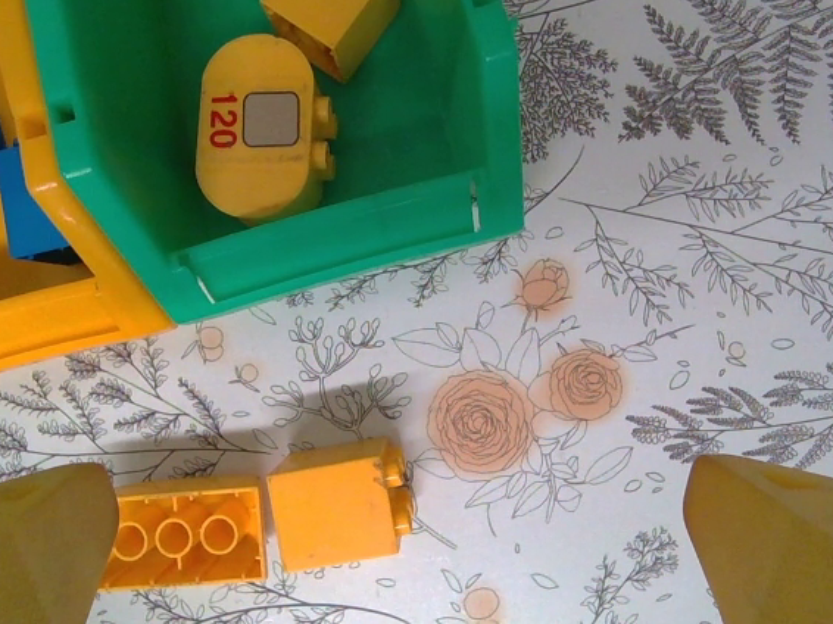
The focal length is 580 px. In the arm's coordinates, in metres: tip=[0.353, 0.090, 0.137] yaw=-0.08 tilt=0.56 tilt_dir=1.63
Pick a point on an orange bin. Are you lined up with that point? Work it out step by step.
Orange bin: at (8, 323)
Where the gripper would land: (427, 404)
Error right in the image: about -0.134 m
Error up in the image: about 0.031 m
Image right, in the arm's axes = (cos(yaw), sin(yaw)) = (cos(-0.08), sin(-0.08)) = (0.997, -0.080)
Image up, in the arm's axes = (-sin(yaw), cos(yaw)) = (0.080, 0.997)
Move = error right * image right + error up * image up = -0.134 * (0.997, -0.080) + 0.031 * (0.080, 0.997) = (-0.131, 0.042) m
Goal = tip + move = (0.353, 0.090) + (-0.131, 0.042) = (0.222, 0.132) m
Distance to move = sqrt((-0.131)^2 + 0.042^2) = 0.138 m
Lined up (within 0.02 m)? 0.138 >= 0.02, so no
